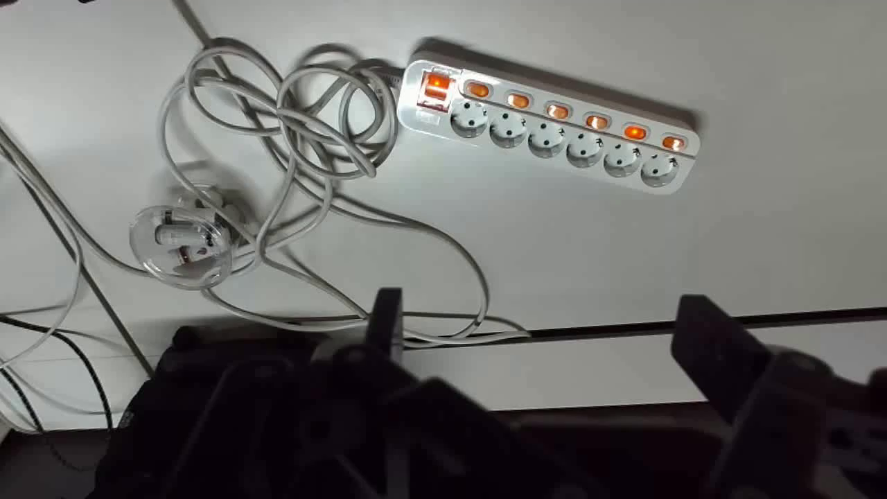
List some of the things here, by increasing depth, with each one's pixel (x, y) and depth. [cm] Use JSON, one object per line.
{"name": "white power strip", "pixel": [589, 136], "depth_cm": 53.5}
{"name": "white power cable", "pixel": [322, 148], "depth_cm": 58.7}
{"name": "white power cable", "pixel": [41, 186], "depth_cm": 63.0}

